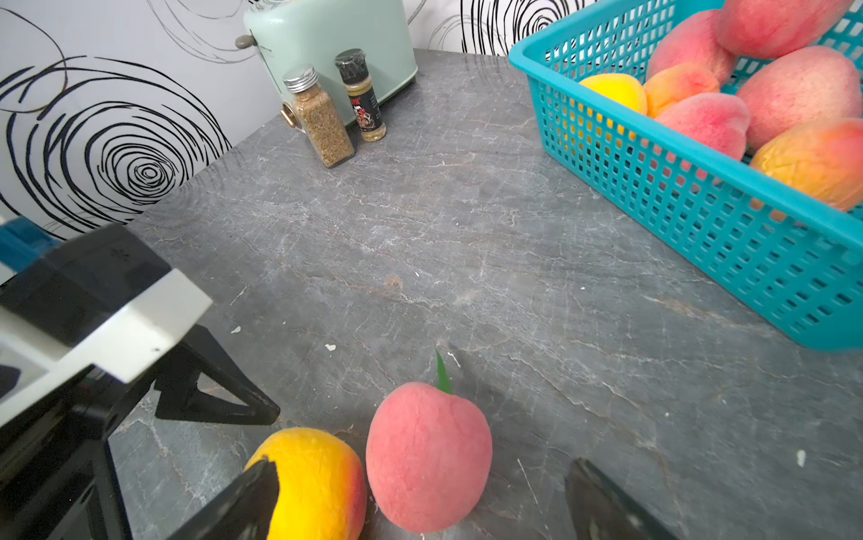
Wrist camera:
Question: To keep clear of the dark label located at <366, 111>, which way should the gripper head, right or left, from the camera's view?
A) left
B) right
Answer: B

Question: If a right-to-left scan line sweeps across the photo, does it pass the gripper before or after the dark label located at <366, 111>?
A) after
B) before
Answer: B

